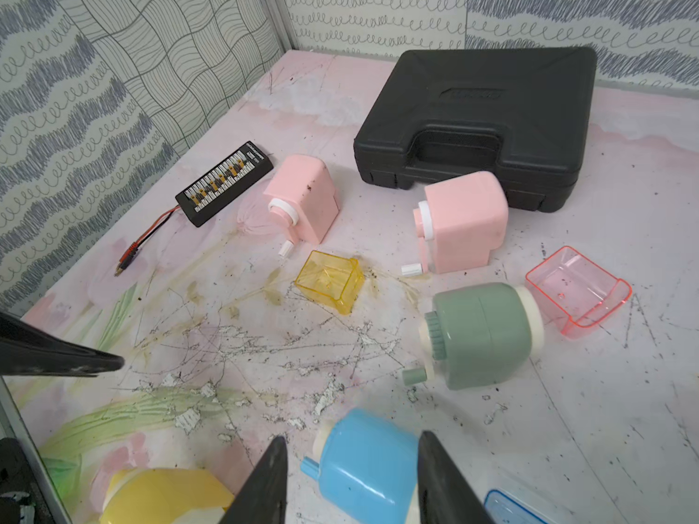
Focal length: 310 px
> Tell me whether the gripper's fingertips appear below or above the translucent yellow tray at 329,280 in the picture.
Below.
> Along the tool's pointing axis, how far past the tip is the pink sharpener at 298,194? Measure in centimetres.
26.4 cm.
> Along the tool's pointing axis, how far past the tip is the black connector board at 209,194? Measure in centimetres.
39.6 cm.
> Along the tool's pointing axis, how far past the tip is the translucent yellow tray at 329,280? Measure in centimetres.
22.6 cm.
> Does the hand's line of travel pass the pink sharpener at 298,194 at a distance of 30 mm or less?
No.
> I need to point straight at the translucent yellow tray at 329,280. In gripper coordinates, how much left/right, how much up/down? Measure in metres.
Left 0.022 m and down 0.064 m.
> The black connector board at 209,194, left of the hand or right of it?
Left.
